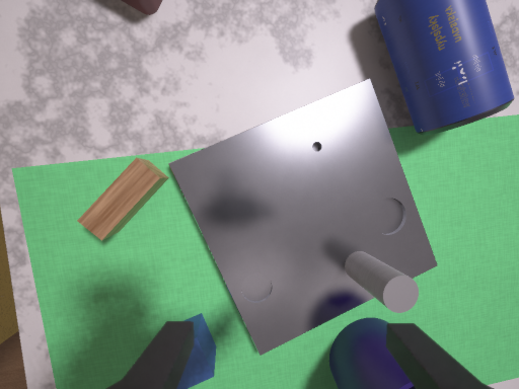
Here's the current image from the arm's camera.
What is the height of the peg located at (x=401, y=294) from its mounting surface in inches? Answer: 2
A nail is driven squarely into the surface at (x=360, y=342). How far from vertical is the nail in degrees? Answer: 87
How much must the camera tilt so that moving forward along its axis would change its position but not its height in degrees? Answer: 82
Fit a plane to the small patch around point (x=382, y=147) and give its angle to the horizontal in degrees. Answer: 0
